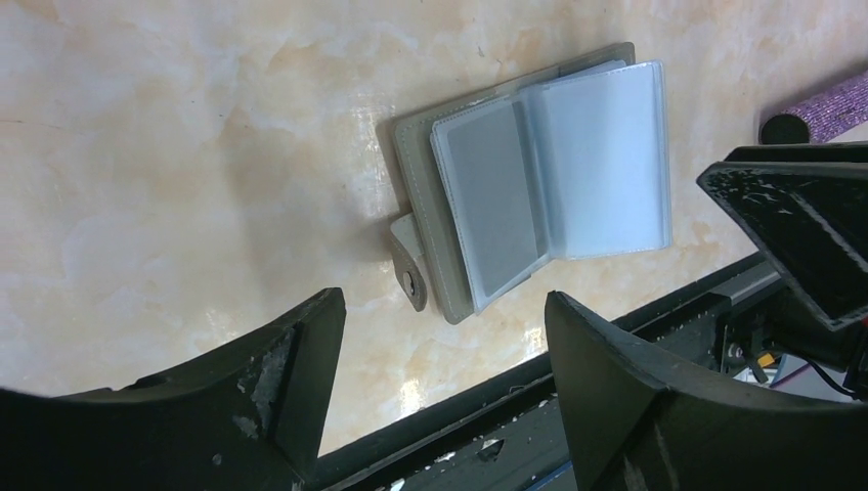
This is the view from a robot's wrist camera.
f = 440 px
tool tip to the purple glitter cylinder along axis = 21 centimetres
